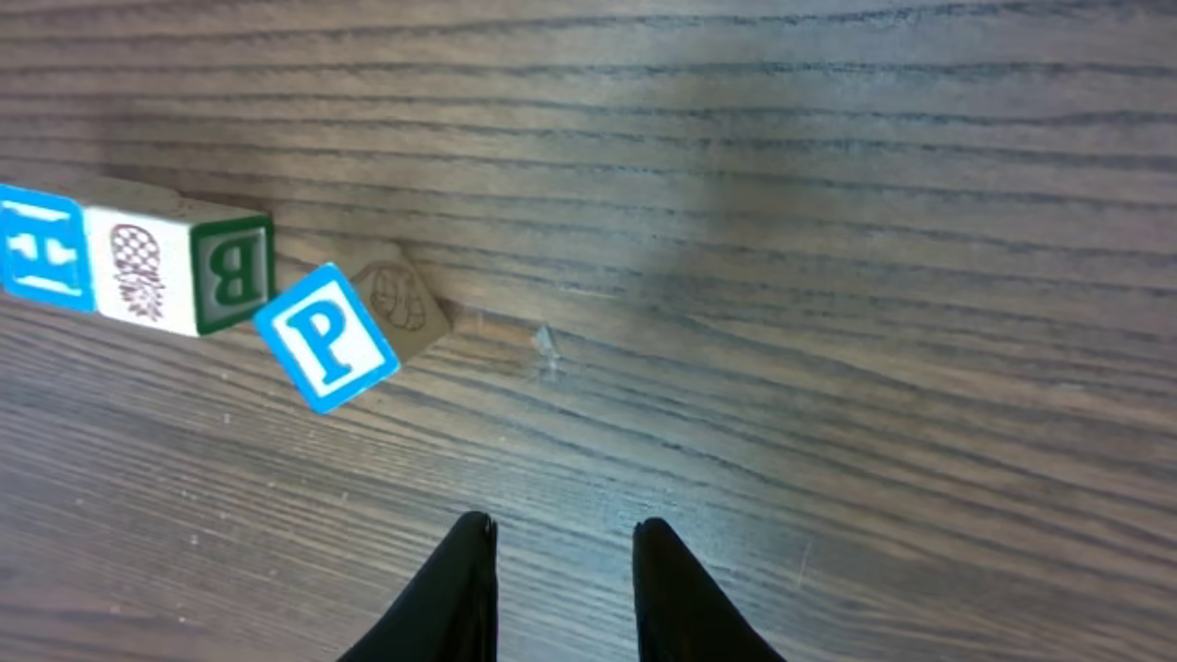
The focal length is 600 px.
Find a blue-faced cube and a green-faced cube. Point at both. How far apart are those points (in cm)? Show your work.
Blue-faced cube: at (317, 324), depth ≈ 14.2 cm
Green-faced cube: at (181, 251), depth ≈ 14.6 cm
Gap in the image plane ≈ 4.0 cm
Depth gap = 14.6 - 14.2 = 0.4 cm
Total distance = √(gap in the image plane² + depth gap²) = √(4.0² + 0.4²) = 4.0 cm
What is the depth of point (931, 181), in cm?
13.1
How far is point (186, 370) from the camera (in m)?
0.20
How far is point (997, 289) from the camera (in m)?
0.14
